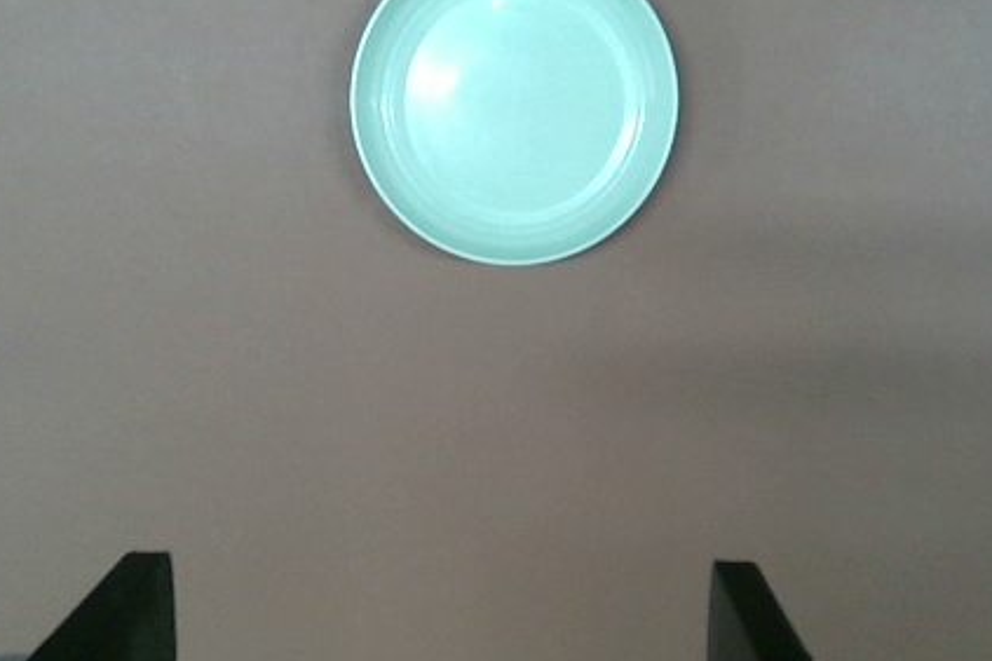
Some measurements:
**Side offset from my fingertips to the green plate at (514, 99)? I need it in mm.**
Approximately 19 mm to the right.

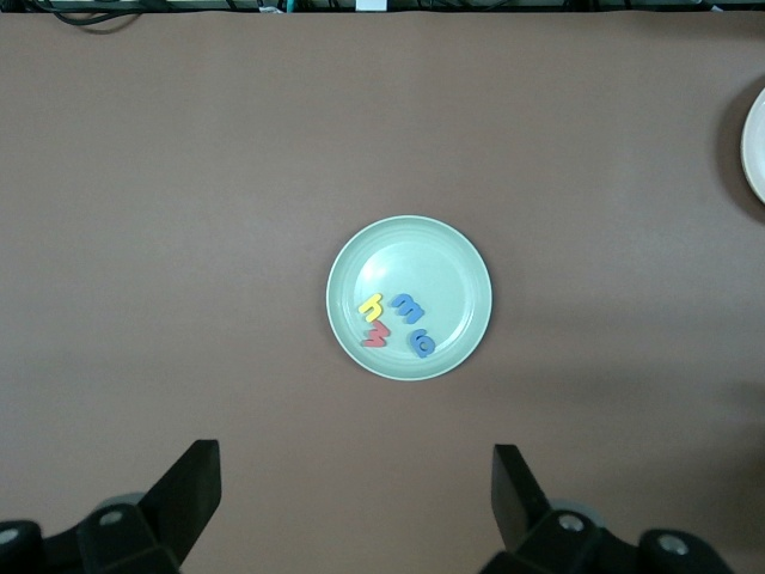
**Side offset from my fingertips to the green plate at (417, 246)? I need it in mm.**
Approximately 49 mm to the right.

